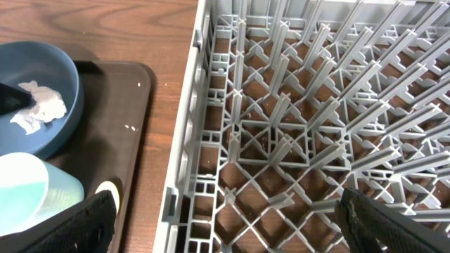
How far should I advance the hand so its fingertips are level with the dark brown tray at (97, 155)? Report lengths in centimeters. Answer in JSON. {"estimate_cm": 19.6}
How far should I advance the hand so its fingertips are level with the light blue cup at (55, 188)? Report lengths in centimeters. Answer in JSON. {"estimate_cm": 10.6}
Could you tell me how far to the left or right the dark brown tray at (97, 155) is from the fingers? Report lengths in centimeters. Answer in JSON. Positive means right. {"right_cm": -17.5}
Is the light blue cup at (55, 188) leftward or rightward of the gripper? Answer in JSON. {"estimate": "left"}
